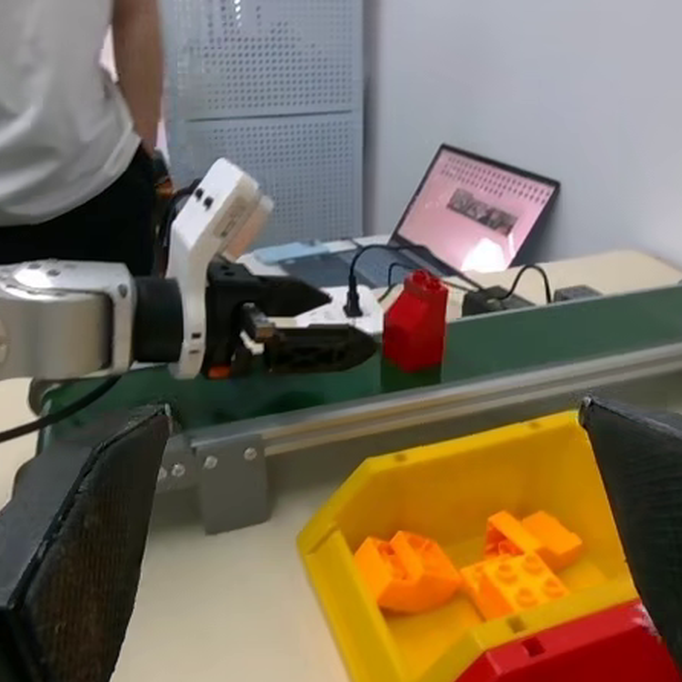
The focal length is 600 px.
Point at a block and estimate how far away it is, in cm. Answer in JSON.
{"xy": [505, 584], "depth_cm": 29.3}
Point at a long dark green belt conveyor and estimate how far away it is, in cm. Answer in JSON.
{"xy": [509, 358], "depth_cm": 40.9}
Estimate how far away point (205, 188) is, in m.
0.321
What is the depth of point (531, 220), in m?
0.917
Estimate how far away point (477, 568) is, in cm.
31.3
